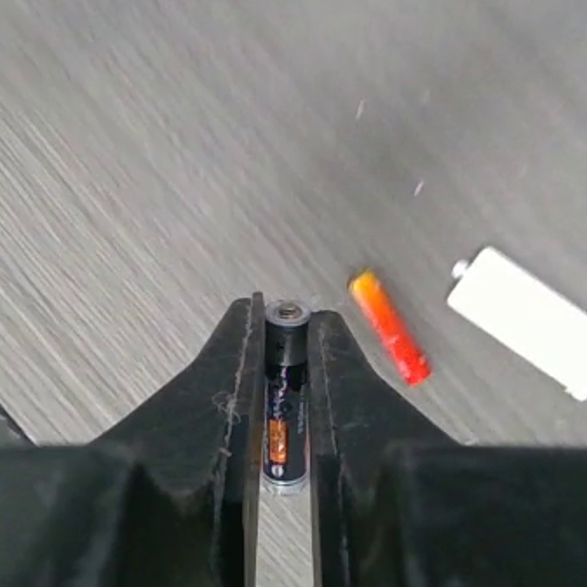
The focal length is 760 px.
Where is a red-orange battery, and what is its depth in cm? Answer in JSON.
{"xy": [382, 316], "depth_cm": 26.6}
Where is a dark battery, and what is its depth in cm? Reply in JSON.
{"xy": [284, 438], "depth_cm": 12.7}
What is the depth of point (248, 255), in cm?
27.4
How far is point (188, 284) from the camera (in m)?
0.276
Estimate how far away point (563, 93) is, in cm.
26.1
